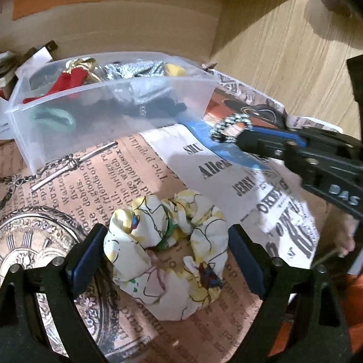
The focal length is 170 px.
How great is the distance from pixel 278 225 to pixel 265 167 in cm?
7.5

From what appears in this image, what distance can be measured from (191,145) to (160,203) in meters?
0.114

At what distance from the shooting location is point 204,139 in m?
0.219

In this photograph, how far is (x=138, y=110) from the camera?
0.171 m

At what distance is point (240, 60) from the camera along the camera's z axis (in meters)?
0.349

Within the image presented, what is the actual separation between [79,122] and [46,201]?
8.0 centimetres

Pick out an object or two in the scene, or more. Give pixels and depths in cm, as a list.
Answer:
- tabletop [224, 164]: 19.0 cm

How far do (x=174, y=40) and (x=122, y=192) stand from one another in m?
0.425

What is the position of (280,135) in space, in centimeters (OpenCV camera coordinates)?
(8.6, -3.9, 12.6)

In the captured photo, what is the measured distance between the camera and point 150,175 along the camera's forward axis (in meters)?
0.158

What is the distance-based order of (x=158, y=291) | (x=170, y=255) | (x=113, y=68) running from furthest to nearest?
(x=113, y=68)
(x=170, y=255)
(x=158, y=291)

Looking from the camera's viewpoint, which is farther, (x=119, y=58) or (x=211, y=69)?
(x=211, y=69)

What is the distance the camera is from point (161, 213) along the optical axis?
0.106 m

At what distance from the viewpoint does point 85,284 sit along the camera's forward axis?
64mm

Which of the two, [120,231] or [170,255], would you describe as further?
[170,255]

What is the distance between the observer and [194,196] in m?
0.127

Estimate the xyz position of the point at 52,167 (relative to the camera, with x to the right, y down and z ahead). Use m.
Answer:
(-0.129, -0.014, 0.138)

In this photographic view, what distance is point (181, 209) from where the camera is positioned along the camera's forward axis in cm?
11.6
